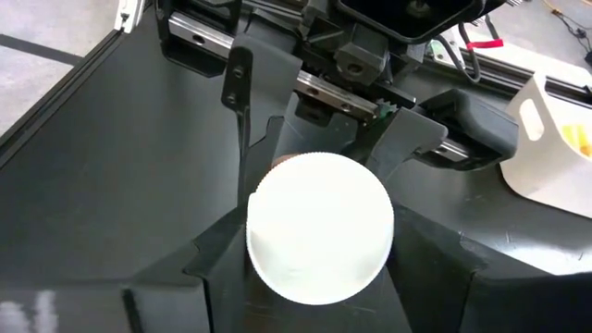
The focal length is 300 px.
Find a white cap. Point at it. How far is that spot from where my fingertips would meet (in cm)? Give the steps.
Where the fingertips would meet: at (323, 217), depth: about 10.9 cm
White cap: at (321, 217), depth: about 8.5 cm
Forward = object depth - fingertip depth = 8.5 - 10.9 = -2.4 cm
Right of the fingertips: about -0.3 cm
Down from the fingertips: about -0.4 cm
Total distance = sqrt(forward^2 + right^2 + down^2) = sqrt((-2.4)^2 + (-0.3)^2 + (-0.4)^2) = 2.5 cm
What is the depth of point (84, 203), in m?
0.232
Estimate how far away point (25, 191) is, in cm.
22.8
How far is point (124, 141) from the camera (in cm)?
27.1
